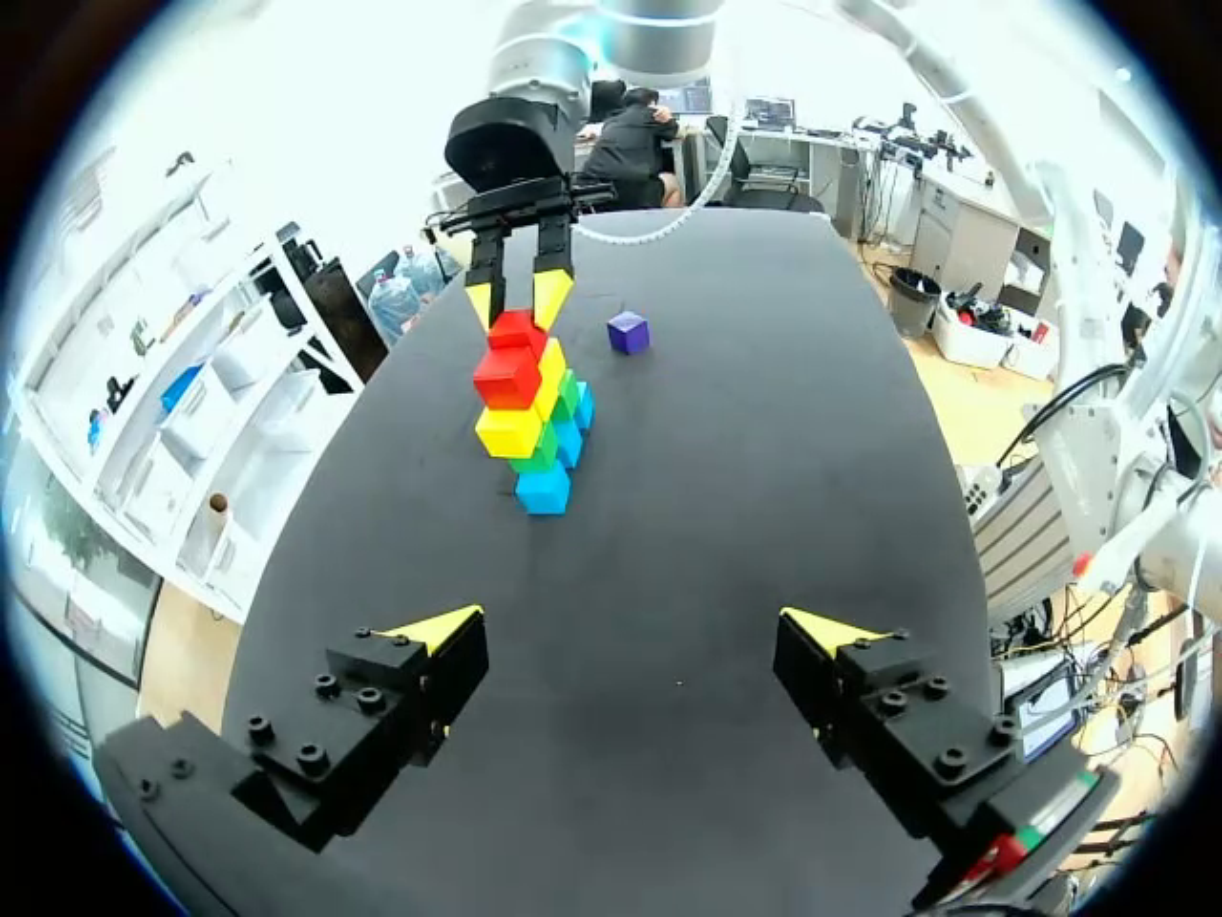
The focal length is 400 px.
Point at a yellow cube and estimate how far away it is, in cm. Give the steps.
Position in the image: (510, 434)
Endpoints: (476, 432), (541, 432)
Span in the image = 541 − 476 = 65 px
True span ≈ 4.3 cm
Depth = focal length × true span / span in the image = 400 × 4.3 / 65 = 26.5 cm
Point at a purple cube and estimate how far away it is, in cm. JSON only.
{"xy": [625, 329], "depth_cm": 38.6}
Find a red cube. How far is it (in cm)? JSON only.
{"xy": [506, 373], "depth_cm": 22.7}
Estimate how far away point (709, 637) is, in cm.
23.3
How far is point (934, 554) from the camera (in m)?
0.233
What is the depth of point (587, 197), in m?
0.233
